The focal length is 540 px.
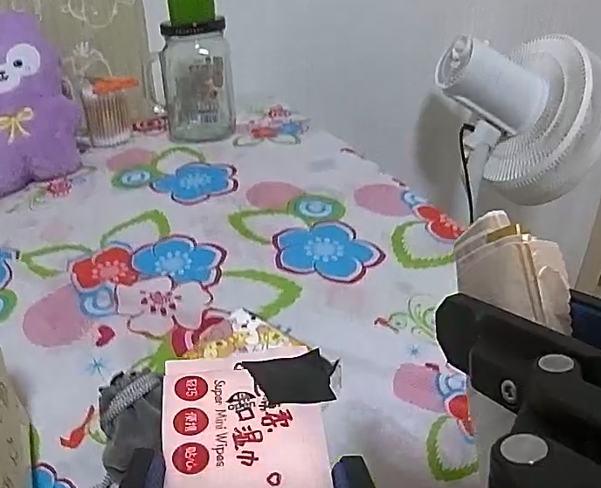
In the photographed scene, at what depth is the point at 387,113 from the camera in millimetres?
894

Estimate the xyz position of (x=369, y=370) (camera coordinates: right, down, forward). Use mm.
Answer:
(41, 73, 305)

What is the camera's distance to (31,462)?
0.233 meters

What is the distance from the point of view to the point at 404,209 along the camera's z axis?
18.68 inches

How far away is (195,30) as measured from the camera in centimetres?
54.8

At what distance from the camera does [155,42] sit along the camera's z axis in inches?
26.34

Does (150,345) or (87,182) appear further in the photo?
(87,182)

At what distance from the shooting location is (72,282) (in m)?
0.375

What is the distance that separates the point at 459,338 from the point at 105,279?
31.7 centimetres

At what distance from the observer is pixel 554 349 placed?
0.097 meters

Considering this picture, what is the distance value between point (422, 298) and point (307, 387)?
0.802ft

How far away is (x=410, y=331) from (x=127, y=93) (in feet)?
1.496

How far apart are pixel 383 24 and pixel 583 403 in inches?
32.67

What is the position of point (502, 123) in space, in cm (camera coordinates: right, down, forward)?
(31.3, -19.3, 78.0)

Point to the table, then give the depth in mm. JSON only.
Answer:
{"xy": [326, 205], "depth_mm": 476}

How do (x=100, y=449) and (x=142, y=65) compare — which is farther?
(x=142, y=65)

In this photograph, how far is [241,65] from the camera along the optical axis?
2.432 ft

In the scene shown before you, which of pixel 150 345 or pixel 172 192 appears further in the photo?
pixel 172 192
